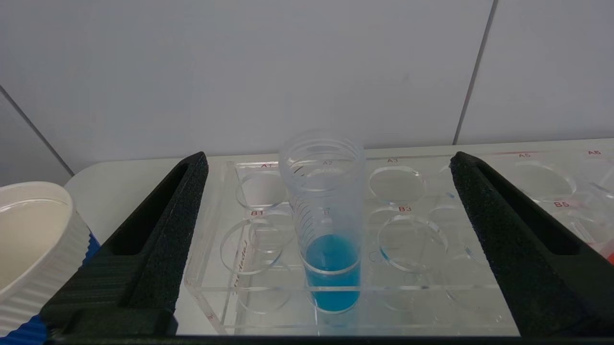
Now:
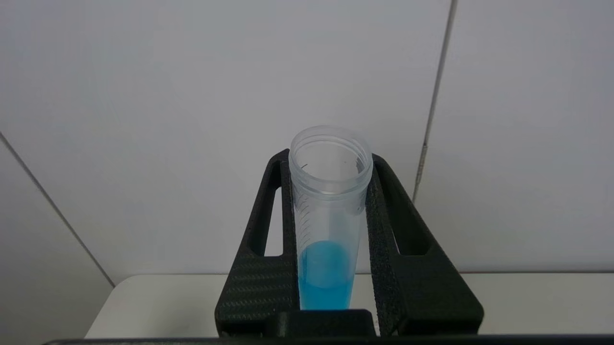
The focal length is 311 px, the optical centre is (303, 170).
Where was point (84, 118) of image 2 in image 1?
out of view
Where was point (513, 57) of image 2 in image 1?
out of view
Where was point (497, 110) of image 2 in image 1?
out of view
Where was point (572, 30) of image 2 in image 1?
out of view
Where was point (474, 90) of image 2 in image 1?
out of view
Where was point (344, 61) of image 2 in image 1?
out of view
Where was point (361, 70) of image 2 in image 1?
out of view
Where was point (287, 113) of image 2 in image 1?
out of view
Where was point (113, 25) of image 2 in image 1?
out of view
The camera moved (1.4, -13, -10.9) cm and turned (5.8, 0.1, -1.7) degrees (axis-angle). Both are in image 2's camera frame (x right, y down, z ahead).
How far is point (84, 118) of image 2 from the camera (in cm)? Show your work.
Same point in image 1: out of view, so can't triangulate
Estimated depth ≈ 29.0 cm
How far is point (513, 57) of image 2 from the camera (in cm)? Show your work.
Same point in image 1: out of view, so can't triangulate
Estimated depth ≈ 24.4 cm
